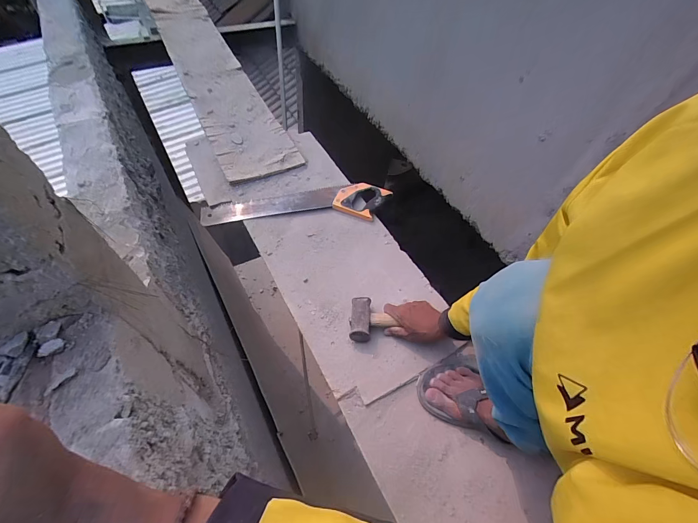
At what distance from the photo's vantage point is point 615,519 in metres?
0.18

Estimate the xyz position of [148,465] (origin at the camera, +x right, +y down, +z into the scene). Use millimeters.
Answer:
(-164, 167, 257)

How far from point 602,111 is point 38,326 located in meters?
1.01

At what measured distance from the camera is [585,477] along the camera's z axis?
21.3 cm

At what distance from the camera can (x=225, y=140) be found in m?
1.00

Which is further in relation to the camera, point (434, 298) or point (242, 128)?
point (242, 128)

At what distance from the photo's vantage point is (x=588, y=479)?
0.21 metres

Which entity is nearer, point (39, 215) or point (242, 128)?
point (39, 215)

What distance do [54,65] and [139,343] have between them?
1035mm

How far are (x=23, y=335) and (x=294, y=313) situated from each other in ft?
1.56

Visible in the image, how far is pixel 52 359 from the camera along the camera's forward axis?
0.916 feet

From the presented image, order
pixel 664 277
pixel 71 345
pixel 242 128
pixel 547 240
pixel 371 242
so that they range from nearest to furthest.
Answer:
pixel 664 277
pixel 71 345
pixel 547 240
pixel 371 242
pixel 242 128

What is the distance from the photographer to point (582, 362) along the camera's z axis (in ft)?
0.79

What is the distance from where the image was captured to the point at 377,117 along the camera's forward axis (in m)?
1.43

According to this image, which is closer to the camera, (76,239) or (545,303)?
(545,303)

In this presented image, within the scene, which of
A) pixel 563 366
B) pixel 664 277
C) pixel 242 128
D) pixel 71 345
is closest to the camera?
pixel 664 277

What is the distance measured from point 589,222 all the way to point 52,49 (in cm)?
138.4

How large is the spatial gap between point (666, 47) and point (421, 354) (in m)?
0.75

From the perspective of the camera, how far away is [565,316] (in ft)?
0.82

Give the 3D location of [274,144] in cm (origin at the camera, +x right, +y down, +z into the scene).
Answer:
(-23.4, -36.9, 99.2)

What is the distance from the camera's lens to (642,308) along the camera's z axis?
0.679ft

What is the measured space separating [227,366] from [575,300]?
159.0 centimetres

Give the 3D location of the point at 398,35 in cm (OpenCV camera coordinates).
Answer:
(13.2, -60.4, 83.7)
